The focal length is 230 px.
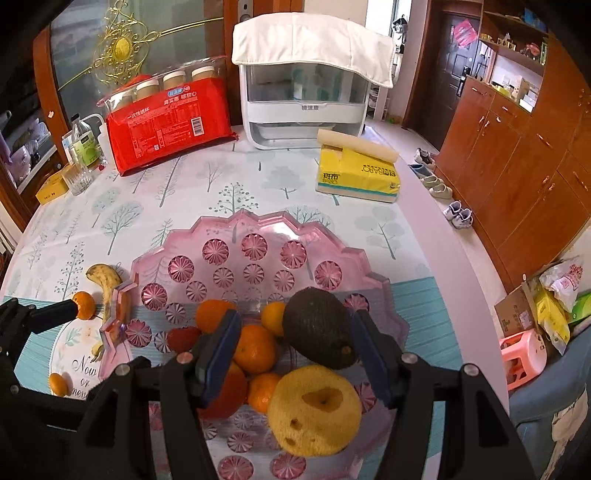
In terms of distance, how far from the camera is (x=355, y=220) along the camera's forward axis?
33.0cm

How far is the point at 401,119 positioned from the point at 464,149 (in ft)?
5.222

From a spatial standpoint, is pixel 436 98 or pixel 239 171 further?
pixel 436 98

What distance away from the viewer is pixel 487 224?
4.073 ft

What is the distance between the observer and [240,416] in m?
0.171

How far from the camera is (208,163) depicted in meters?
0.415

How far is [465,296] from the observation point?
25.9cm

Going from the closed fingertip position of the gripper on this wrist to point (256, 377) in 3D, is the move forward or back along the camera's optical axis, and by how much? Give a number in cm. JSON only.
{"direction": "forward", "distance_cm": 4.6}

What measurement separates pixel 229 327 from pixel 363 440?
13.3 centimetres

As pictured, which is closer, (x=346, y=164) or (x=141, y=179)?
(x=346, y=164)

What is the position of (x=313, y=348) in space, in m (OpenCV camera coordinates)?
(0.013, 0.070, 0.159)

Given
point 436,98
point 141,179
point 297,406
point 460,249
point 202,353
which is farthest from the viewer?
point 436,98

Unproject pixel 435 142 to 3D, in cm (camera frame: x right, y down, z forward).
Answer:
(170.9, -137.1, 214.6)

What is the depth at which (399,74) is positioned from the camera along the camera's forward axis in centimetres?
200.2

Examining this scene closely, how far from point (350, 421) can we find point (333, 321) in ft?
0.252

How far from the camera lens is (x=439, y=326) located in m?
0.234

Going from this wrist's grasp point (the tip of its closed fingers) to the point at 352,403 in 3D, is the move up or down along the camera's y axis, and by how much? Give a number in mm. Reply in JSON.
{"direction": "down", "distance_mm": 64}

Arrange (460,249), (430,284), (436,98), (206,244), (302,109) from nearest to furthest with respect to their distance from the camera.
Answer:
(206,244) < (430,284) < (460,249) < (302,109) < (436,98)

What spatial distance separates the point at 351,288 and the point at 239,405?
14.7cm

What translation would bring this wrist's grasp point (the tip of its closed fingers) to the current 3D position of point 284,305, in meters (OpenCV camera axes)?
(-0.013, 0.014, 0.087)

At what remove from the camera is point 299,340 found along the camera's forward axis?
0.170 metres

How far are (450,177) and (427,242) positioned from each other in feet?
6.046

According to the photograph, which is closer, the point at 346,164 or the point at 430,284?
the point at 430,284

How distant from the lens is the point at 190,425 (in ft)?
0.146

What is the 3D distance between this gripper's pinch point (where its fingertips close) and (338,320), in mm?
50

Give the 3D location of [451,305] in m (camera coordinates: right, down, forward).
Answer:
(0.212, 0.071, 0.252)

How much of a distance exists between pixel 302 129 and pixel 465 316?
442 mm
